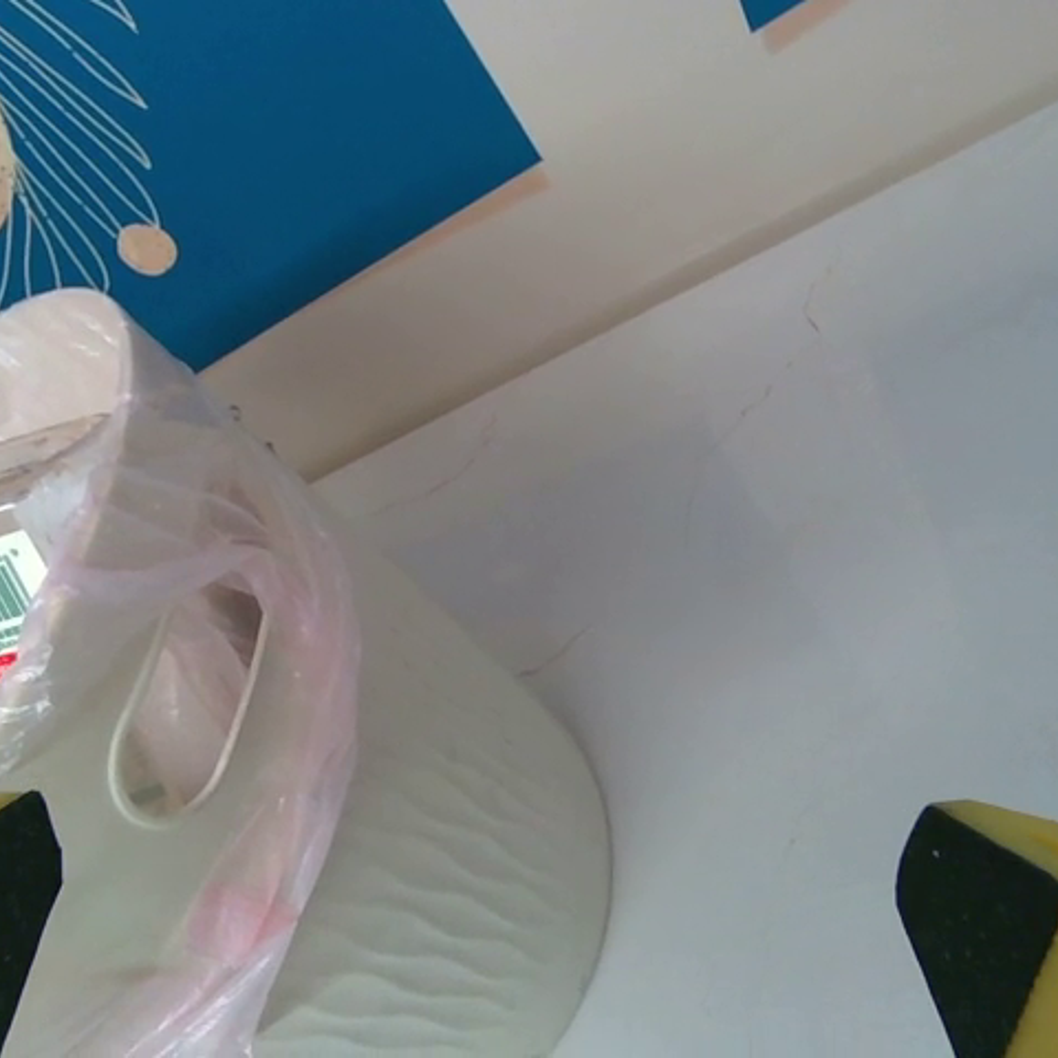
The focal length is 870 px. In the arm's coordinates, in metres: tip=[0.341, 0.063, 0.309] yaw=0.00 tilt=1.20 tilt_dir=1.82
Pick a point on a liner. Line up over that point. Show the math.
Liner: pixel (311, 640)
Spot straight below the gripper: below the picture
Offset right in the picture ≈ -0.089 m
Offset up in the picture ≈ 0.084 m
Picture right, in the arm's axes = (cos(yaw), sin(yaw)) = (cos(0.00), sin(0.00)) = (1.000, 0.000)
Picture up, in the arm's axes = (-sin(yaw), cos(yaw)) = (0.000, 1.000)
Move = offset right * picture right + offset up * picture up = -0.089 * (1.000, 0.000) + 0.084 * (0.000, 1.000) = (-0.089, 0.084) m
Target = tip + move = (0.341, 0.063) + (-0.089, 0.084) = (0.252, 0.147) m
Length of the move = sqrt((-0.089)^2 + 0.084^2) = 0.122 m
Already lined up (within 0.02 m)? 0.122 >= 0.02, so no
